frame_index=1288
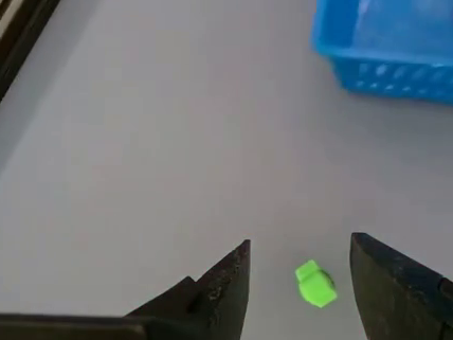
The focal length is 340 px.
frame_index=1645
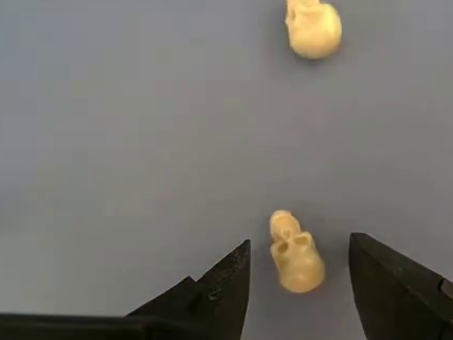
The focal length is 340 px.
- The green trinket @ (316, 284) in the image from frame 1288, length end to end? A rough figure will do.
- 22 mm
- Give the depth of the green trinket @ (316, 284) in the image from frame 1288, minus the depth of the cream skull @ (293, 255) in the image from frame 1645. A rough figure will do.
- 51 mm
